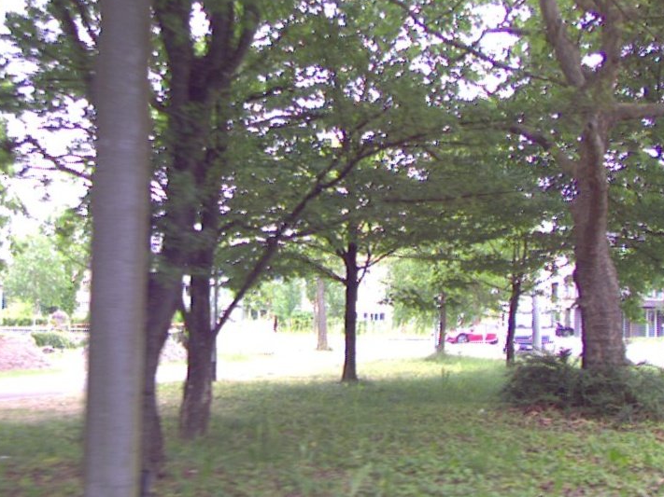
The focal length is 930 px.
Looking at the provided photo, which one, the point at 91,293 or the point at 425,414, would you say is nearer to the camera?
the point at 91,293

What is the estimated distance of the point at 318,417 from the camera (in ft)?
37.1

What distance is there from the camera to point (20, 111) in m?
6.89

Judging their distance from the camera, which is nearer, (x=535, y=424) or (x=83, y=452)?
(x=83, y=452)

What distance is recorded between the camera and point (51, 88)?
6.27 m

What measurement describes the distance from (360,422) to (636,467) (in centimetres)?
338

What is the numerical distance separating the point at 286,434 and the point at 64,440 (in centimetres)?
232

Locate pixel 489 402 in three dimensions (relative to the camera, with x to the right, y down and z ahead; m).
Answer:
(2.18, 2.13, 13.67)

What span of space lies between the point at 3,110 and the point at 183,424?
4.08 meters

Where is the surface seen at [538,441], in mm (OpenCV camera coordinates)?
(2022, 1870, 9677)

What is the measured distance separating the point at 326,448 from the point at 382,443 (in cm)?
70

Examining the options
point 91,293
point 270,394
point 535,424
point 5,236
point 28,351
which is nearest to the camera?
point 91,293

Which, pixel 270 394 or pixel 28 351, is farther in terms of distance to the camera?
pixel 28 351

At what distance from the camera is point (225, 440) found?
9.18 meters

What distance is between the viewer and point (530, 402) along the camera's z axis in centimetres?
1233

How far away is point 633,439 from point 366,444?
103 inches

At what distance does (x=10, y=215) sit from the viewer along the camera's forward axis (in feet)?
105

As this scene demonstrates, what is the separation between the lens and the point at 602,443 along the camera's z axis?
9.16 meters

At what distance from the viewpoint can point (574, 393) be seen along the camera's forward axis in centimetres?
1208

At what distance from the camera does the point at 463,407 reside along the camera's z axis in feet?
41.3

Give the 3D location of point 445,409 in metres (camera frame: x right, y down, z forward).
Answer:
(1.48, 2.09, 12.74)

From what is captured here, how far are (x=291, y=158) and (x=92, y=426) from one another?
1294 cm

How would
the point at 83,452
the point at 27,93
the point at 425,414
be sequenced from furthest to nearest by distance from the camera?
the point at 425,414 > the point at 83,452 > the point at 27,93
